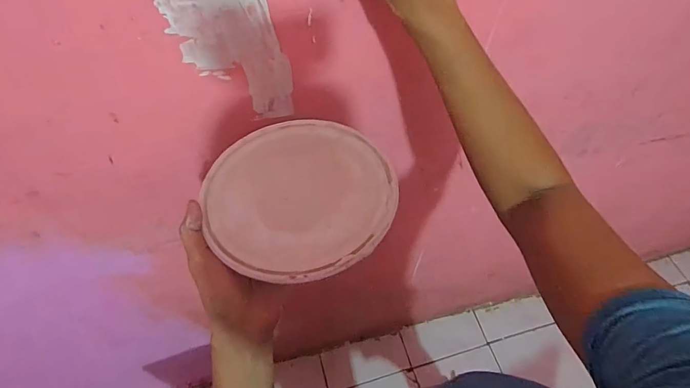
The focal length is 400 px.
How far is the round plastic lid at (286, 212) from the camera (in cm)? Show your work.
Opposite edges: (199, 198), (399, 198)
Actual size ≈ 18.5 cm
Size in pixels = 399 - 199 = 200 px
Distance from the camera = focal length · actual size / size in pixels = 400 · 18.5 / 200 = 37.0 cm
